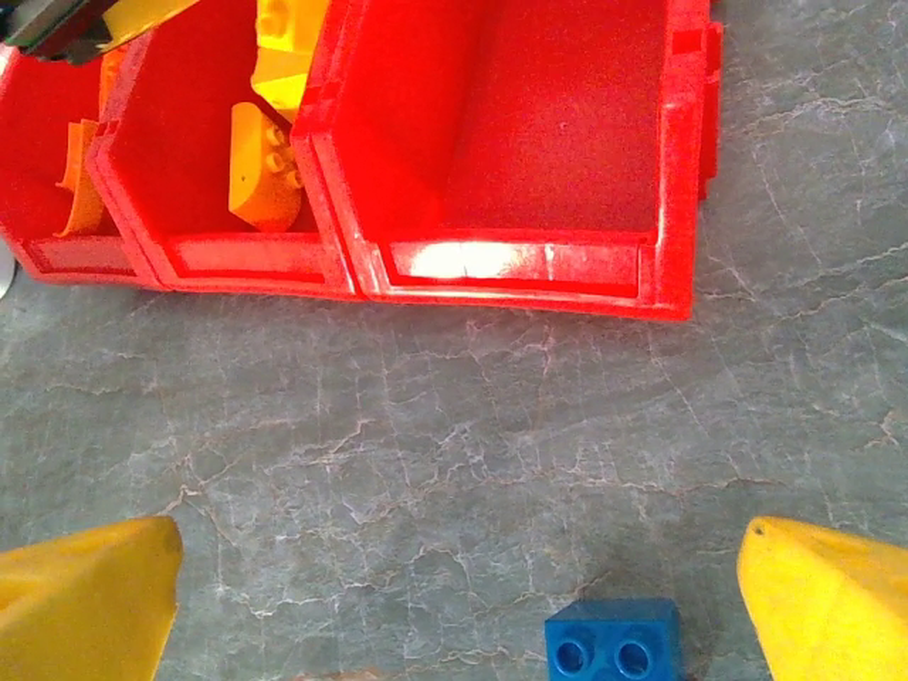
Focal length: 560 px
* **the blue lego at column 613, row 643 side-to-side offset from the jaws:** 3.9 centimeters to the right
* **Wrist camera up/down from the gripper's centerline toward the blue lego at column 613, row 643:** down
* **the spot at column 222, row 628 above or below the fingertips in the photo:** below
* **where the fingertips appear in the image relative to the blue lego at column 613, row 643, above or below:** above
